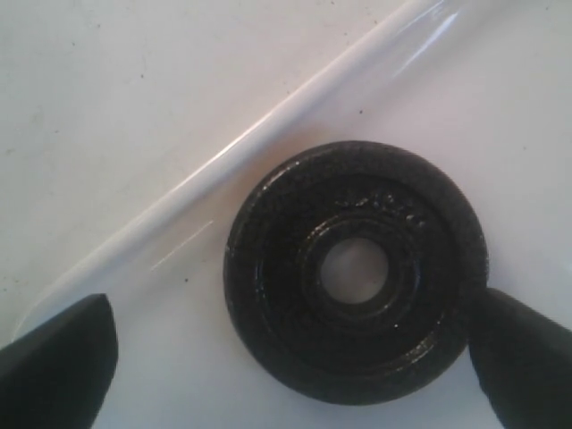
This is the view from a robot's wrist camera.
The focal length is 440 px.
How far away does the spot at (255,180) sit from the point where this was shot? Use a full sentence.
Along the camera's viewing axis, the spot at (255,180) is 15.6 cm out.
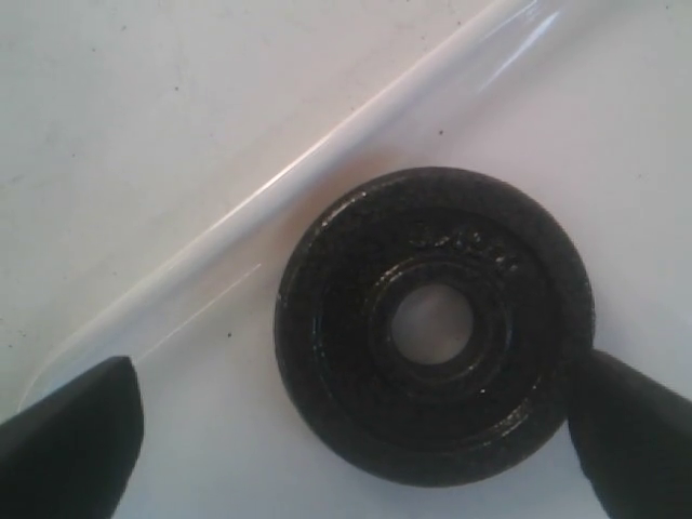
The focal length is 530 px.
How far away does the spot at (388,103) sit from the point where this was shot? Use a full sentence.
Along the camera's viewing axis, the spot at (388,103) is 15.5 cm out.
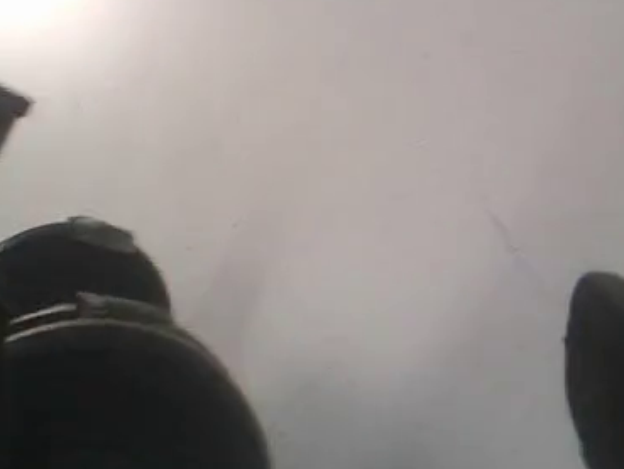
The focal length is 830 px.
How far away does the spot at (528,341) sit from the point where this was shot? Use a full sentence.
Along the camera's viewing axis, the spot at (528,341) is 30.8 cm out.
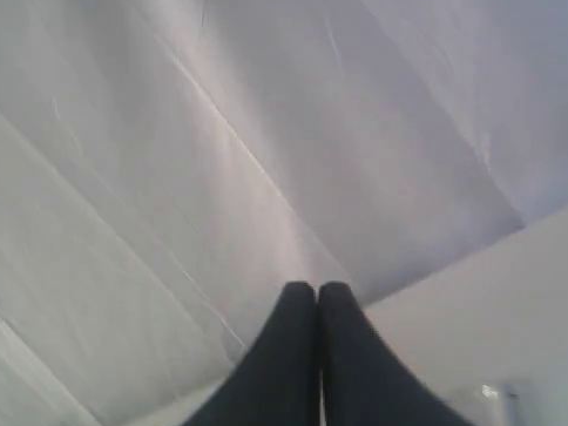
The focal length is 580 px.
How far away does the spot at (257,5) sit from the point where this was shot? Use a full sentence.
Along the camera's viewing axis, the spot at (257,5) is 70.6 cm out.
